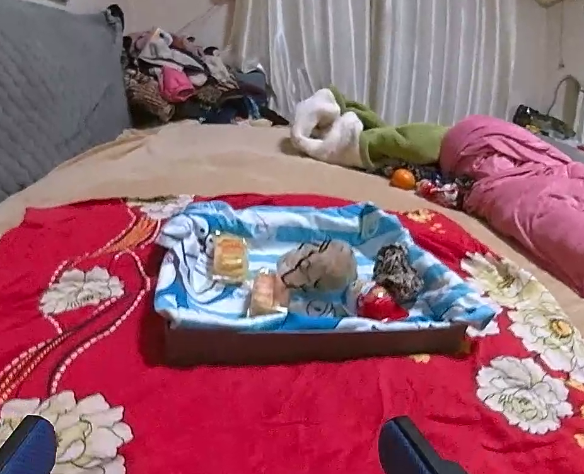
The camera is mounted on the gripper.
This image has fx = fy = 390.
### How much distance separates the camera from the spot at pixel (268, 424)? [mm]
Approx. 259mm

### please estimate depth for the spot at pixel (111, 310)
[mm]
Approx. 354mm

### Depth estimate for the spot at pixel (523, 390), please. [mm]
Approx. 318mm

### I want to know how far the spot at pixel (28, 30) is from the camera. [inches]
Approx. 33in

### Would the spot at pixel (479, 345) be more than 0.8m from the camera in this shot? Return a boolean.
False

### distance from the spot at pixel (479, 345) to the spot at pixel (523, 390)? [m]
Approx. 0.07m

